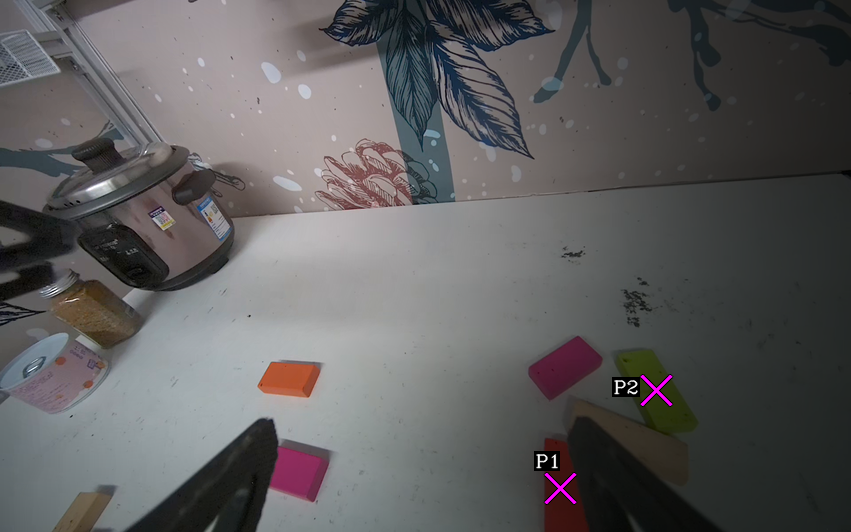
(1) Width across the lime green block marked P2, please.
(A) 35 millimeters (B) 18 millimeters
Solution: A
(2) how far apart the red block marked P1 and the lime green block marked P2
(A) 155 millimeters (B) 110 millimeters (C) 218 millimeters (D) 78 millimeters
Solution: B
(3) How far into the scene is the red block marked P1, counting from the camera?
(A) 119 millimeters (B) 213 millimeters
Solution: B
